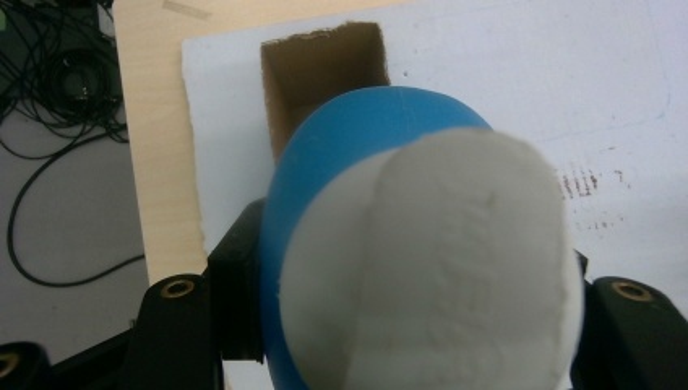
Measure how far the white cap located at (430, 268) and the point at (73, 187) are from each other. Approximately 133.7 centimeters.
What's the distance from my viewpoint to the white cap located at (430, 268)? About 5.7 centimeters.
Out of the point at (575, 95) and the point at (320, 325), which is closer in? Looks like the point at (320, 325).
